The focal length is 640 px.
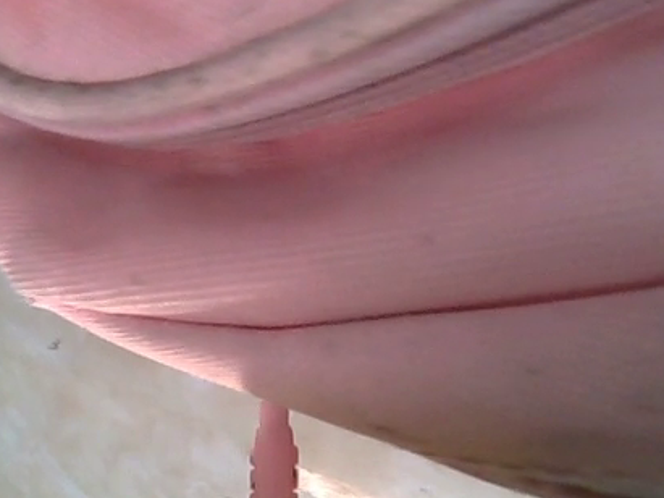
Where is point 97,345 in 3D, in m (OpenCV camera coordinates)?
(-0.085, 0.035, 0.221)

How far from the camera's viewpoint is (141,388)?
21.3 cm

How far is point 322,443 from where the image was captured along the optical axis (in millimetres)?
183

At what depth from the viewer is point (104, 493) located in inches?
8.68

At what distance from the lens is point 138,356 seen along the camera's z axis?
0.698ft

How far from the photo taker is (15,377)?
242mm

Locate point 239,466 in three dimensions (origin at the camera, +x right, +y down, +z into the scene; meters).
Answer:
(-0.029, 0.069, 0.195)

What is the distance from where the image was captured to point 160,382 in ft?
0.685

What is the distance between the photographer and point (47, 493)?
233 millimetres

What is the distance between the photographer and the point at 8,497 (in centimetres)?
24.3

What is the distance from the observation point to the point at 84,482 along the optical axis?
0.224 meters
